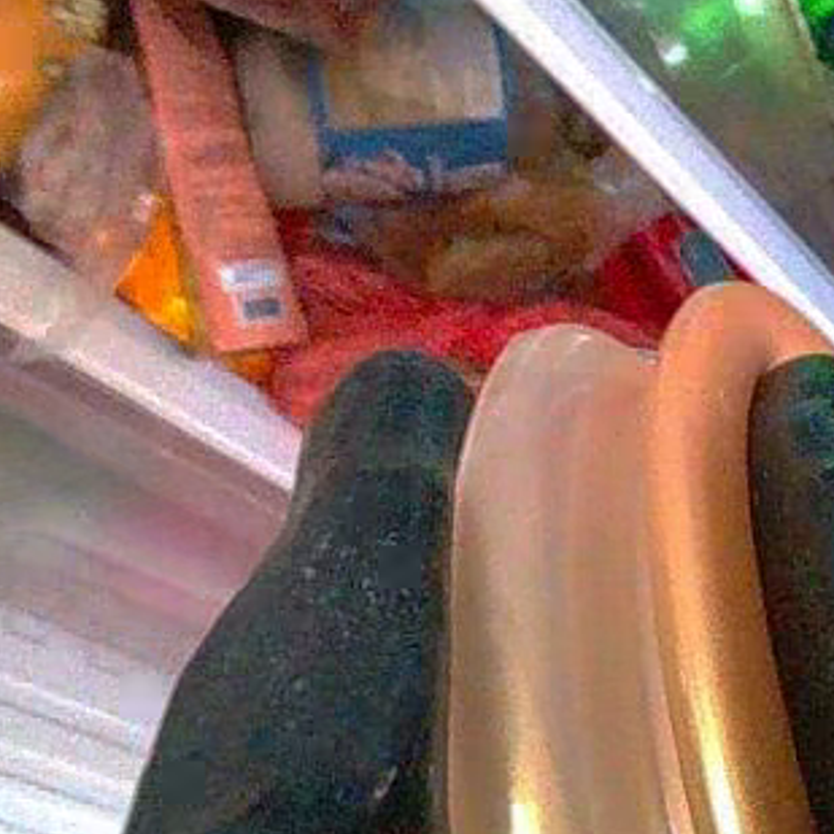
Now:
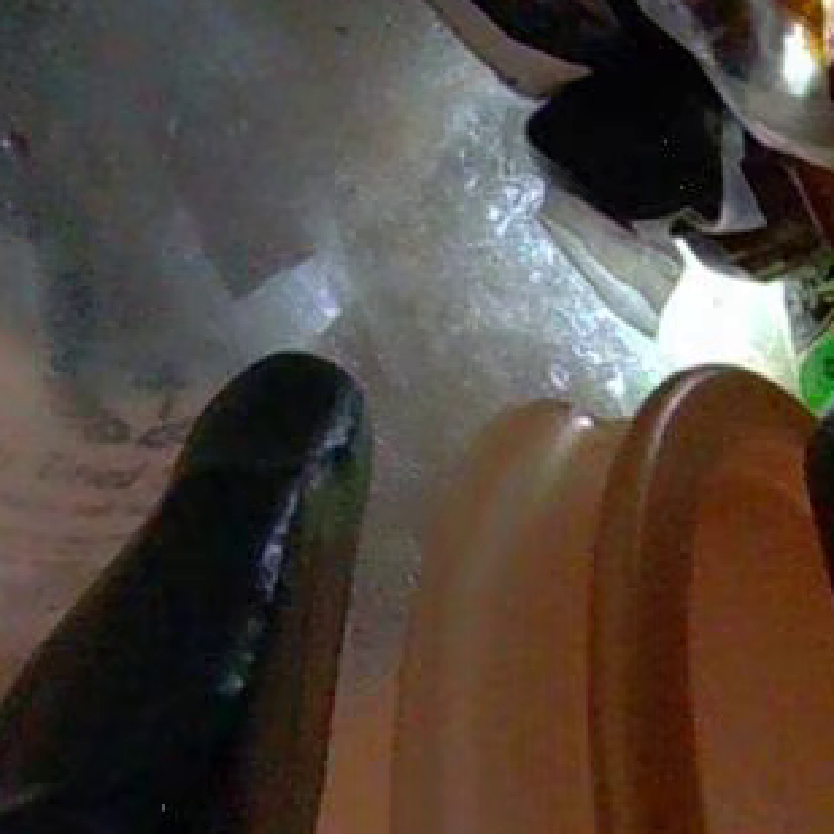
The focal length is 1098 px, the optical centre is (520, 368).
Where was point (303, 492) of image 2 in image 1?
on the gripper
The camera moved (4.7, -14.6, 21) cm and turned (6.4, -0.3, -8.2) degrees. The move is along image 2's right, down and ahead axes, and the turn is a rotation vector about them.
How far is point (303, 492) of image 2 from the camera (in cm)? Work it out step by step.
Same point in image 1: it moves with the camera, so can't triangulate
Depth ~ 7.7 cm
